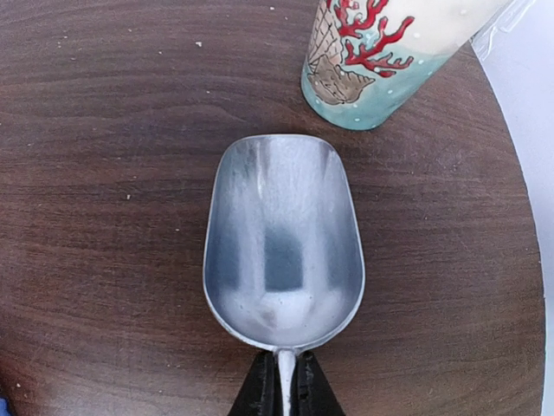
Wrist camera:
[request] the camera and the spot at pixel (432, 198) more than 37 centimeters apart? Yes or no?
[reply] No
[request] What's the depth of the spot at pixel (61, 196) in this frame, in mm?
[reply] The spot at pixel (61, 196) lies at roughly 152 millimeters from the camera.
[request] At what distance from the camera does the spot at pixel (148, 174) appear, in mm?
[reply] In camera coordinates, the spot at pixel (148, 174) has a depth of 168 millimeters.
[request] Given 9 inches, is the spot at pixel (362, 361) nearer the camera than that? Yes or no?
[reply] Yes
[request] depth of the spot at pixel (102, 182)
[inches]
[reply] The depth of the spot at pixel (102, 182) is 6.3 inches.
